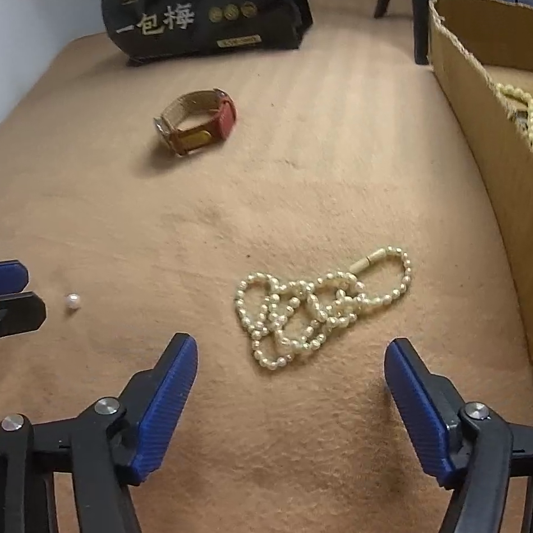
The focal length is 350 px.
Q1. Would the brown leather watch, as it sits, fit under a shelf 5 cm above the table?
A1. Yep.

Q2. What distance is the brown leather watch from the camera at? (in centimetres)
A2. Around 23.9 cm.

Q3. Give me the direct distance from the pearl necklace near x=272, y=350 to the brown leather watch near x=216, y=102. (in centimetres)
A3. Around 18.7 cm.

